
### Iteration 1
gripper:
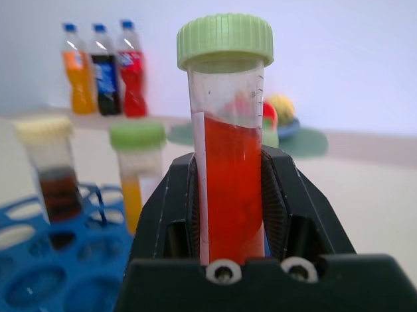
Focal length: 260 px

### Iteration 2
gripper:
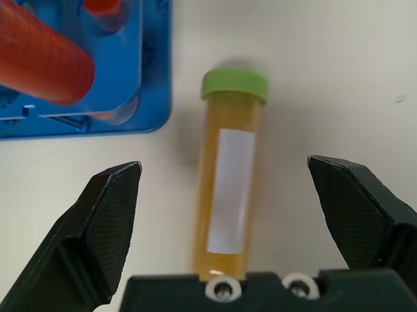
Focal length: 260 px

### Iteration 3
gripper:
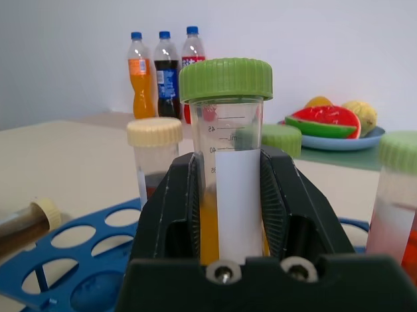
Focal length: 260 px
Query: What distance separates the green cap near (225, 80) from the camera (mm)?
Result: 84
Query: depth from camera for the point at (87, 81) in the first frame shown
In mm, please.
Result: 752
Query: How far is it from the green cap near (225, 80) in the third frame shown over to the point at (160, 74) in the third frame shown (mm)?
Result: 676
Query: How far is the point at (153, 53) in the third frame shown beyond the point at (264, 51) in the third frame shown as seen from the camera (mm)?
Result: 145
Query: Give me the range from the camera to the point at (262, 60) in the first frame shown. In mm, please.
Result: 85
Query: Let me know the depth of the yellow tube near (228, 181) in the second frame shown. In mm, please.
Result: 121
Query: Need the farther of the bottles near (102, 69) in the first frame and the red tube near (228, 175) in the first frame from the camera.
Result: bottles
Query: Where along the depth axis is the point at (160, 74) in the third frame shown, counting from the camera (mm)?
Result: 716
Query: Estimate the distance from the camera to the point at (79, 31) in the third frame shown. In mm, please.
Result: 874
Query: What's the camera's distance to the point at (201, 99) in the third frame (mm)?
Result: 90
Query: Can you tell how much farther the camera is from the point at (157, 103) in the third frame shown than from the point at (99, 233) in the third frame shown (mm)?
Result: 580
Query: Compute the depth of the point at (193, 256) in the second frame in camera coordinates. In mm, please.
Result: 129
